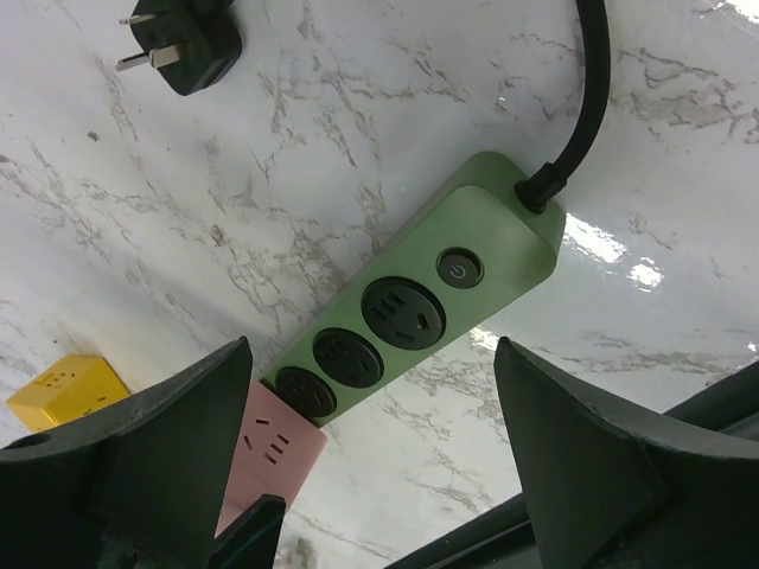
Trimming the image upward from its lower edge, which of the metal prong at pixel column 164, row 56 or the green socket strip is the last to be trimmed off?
The metal prong.

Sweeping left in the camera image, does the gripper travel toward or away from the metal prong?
Toward.

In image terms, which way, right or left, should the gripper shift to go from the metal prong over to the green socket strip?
Right.

